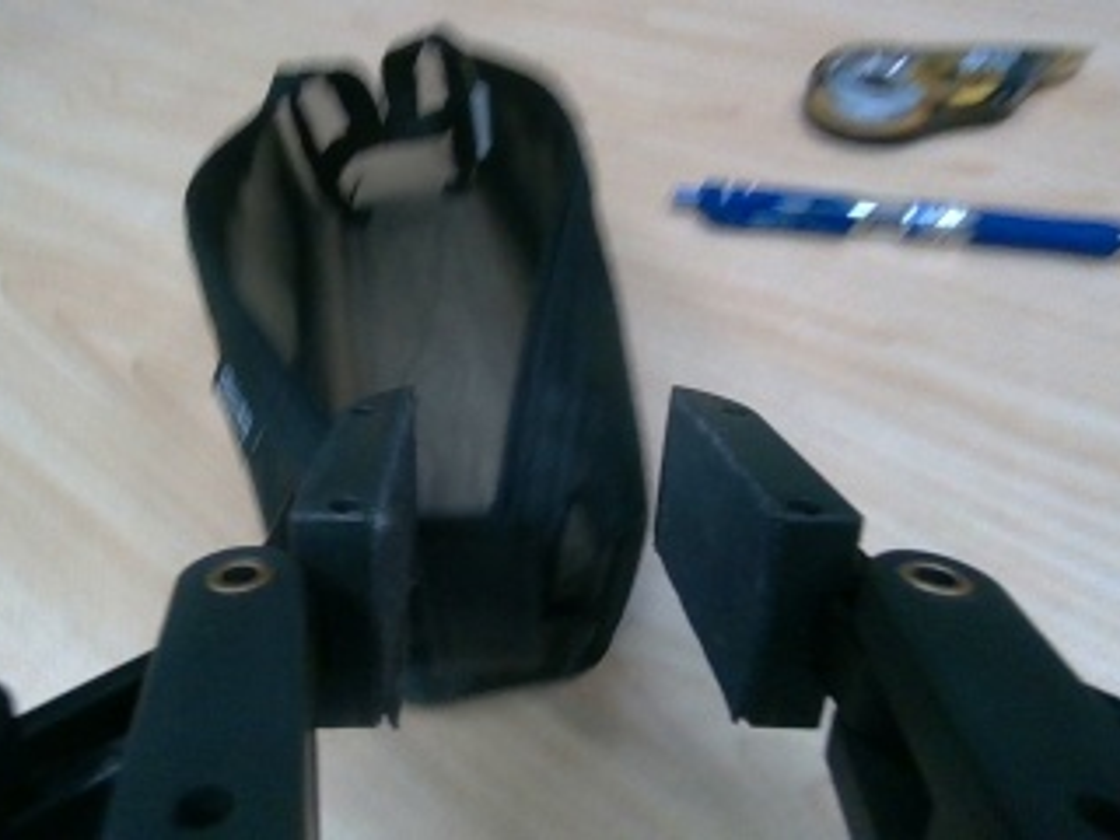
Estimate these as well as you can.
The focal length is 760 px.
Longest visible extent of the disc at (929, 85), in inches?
roughly 3.2 in
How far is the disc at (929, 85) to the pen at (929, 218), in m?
roughly 0.073 m
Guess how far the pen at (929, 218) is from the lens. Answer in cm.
roughly 24.0 cm
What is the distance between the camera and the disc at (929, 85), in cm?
roughly 27.7 cm
